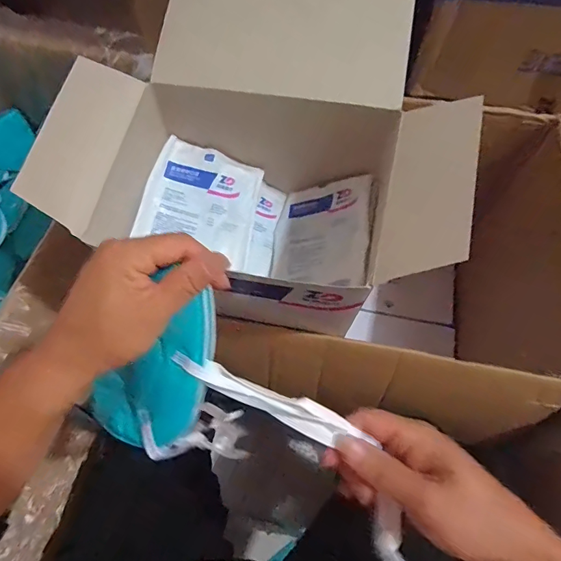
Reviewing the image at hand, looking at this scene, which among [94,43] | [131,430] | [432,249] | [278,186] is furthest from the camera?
[94,43]

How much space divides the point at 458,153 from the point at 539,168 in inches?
19.97

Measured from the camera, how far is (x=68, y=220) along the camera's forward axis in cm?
35.4

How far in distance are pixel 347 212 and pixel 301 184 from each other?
0.274ft

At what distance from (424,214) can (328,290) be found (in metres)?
0.101

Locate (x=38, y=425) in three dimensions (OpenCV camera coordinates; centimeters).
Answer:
(-14.0, 8.4, 22.6)

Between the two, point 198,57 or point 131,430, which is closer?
point 131,430

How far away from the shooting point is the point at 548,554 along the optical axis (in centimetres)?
22.9

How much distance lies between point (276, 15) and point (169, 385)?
0.426 meters

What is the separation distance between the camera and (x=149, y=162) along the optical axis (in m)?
0.474

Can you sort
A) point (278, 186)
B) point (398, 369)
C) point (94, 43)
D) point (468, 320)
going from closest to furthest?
1. point (398, 369)
2. point (278, 186)
3. point (94, 43)
4. point (468, 320)

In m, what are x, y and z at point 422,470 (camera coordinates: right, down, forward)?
(0.084, 0.113, 0.250)

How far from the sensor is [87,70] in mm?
402

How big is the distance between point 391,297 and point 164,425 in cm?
72.0

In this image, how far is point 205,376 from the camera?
9.66 inches

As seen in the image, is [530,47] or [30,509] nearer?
[30,509]

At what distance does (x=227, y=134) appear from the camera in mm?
483

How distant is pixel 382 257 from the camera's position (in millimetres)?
360

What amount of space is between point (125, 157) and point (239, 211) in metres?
0.147

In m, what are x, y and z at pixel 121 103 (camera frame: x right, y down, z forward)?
(-0.161, -0.179, 0.412)

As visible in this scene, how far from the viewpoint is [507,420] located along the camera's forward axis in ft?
1.744

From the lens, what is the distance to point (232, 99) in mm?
439

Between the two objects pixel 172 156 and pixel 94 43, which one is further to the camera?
pixel 94 43
